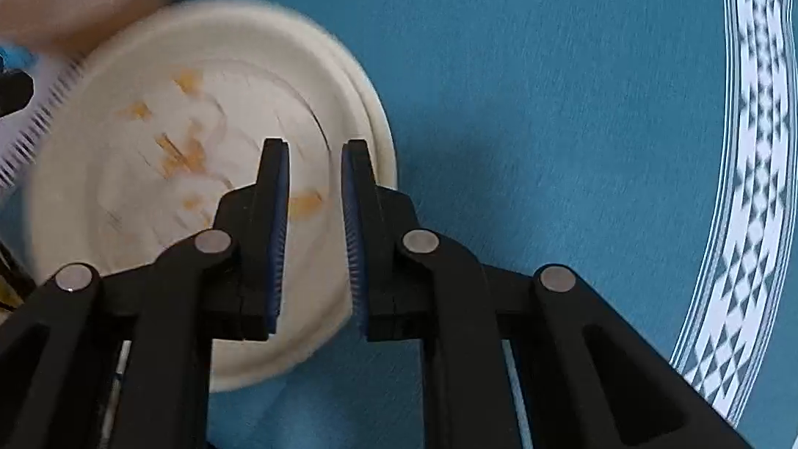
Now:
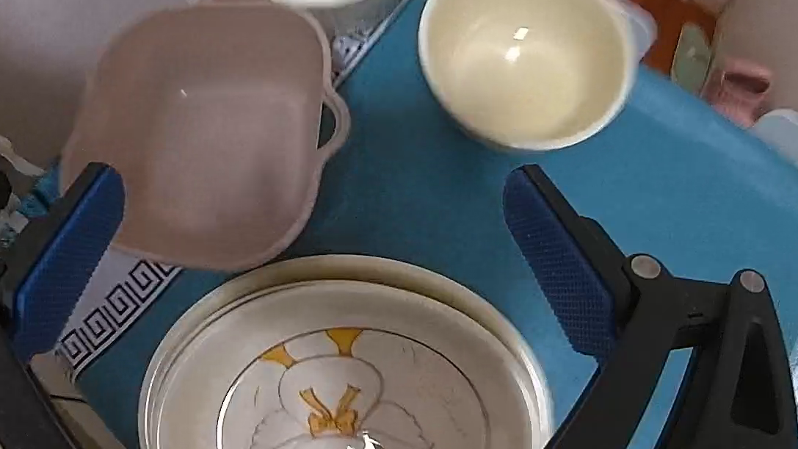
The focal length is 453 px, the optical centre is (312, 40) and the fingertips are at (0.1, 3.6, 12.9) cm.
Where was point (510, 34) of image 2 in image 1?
out of view
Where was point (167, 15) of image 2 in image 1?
out of view
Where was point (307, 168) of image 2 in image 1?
out of view
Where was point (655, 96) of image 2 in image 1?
out of view
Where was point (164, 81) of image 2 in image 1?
out of view
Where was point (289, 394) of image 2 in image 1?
[146, 143]
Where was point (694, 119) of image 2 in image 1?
out of view
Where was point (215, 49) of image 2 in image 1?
out of view
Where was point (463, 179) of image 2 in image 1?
out of view
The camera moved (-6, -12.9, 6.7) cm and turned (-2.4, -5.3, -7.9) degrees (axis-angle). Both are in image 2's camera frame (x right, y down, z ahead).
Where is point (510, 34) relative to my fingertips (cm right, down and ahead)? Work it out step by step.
Match in image 1: out of view, so can't triangulate
Estimated depth ≈ 23.6 cm
Right of the camera ≈ 11.1 cm
Down from the camera ≈ -0.3 cm
Offset = (right, down, depth) − fingertips = (11.1, -0.3, 23.6) − (0.1, 3.6, 12.9) = (11.0, -3.9, 10.7) cm
Between the fingers? no
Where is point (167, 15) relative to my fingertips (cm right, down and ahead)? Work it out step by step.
Match in image 1: out of view, so can't triangulate
Estimated depth ≈ 24.2 cm
Right of the camera ≈ -8.1 cm
Down from the camera ≈ -1.4 cm
Offset = (right, down, depth) − fingertips = (-8.1, -1.4, 24.2) − (0.1, 3.6, 12.9) = (-8.2, -5.0, 11.3) cm
Between the fingers? no
